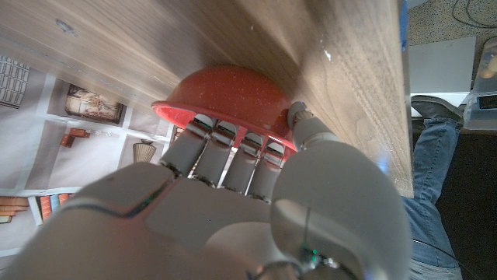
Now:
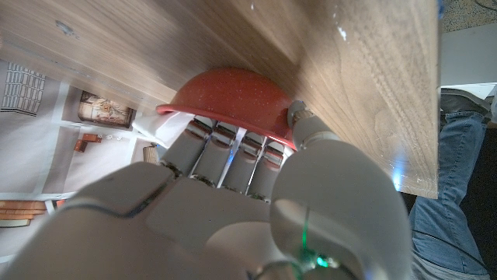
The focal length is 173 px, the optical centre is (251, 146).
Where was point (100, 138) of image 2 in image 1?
[88, 134]
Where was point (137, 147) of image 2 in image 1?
[126, 143]
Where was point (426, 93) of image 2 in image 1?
[397, 106]
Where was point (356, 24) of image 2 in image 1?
[338, 49]
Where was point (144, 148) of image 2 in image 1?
[134, 145]
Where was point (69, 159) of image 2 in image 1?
[54, 155]
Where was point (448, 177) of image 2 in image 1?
[425, 178]
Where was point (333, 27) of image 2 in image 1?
[320, 50]
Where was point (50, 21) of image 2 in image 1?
[49, 19]
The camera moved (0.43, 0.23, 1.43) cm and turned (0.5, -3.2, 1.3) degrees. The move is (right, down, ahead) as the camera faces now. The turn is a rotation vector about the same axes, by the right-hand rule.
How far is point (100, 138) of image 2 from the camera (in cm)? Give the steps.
Same point in image 1: (88, 134)
Lens distortion: small
With the camera's turn undone = (88, 134) rotated by (-0.5, 3.2, -1.3) degrees = (105, 139)
Shift in x = 105 − 100 = 5 px, too small to triangulate
Estimated depth ≈ 55.7 cm
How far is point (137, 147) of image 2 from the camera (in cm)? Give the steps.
Same point in image 1: (126, 143)
Lens distortion: small
With the camera's turn undone = (126, 143) rotated by (-0.5, 3.2, -1.3) degrees = (140, 147)
Shift in x = 140 − 137 = 3 px, too small to triangulate
Estimated depth ≈ 62.7 cm
